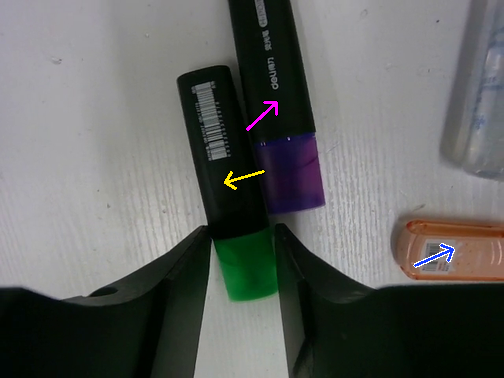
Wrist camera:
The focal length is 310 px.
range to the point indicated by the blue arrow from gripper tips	93 mm.
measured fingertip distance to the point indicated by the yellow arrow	28 mm.
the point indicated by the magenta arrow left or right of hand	Right.
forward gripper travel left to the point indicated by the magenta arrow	27 mm.
